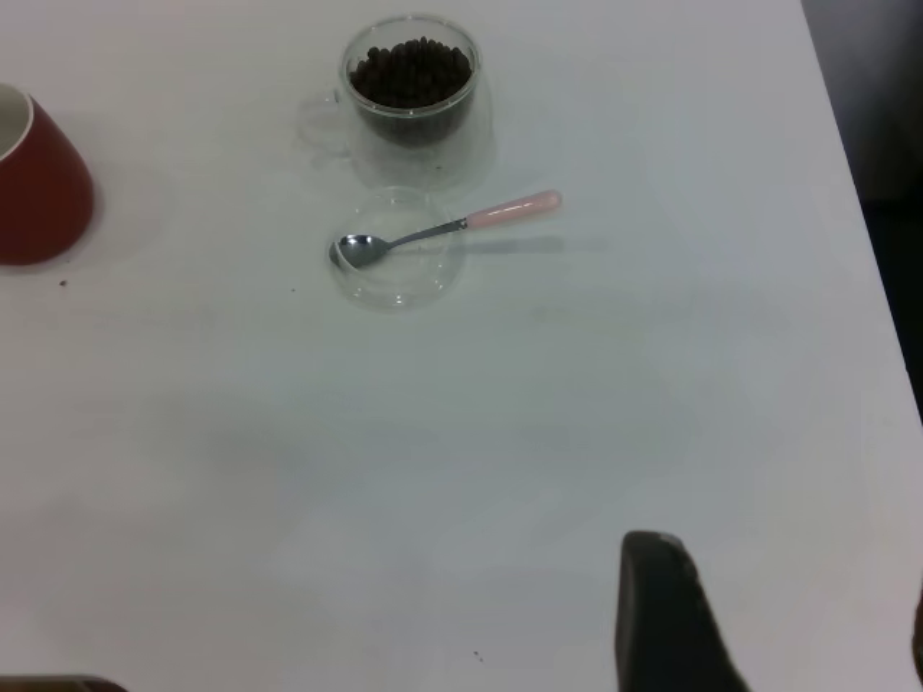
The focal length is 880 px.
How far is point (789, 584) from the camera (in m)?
0.46
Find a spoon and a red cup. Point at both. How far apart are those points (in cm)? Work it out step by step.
Spoon: at (361, 251), depth ~ 56.4 cm
Red cup: at (46, 186), depth ~ 52.9 cm
Difference across the image ~ 18.6 cm
Depth difference = 56.4 - 52.9 = 3.5 cm
Distance = sqrt(difference across the image**2 + depth difference**2) = sqrt(18.6**2 + 3.5**2) = 18.9 cm
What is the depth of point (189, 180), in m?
0.60
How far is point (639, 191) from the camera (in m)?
0.58
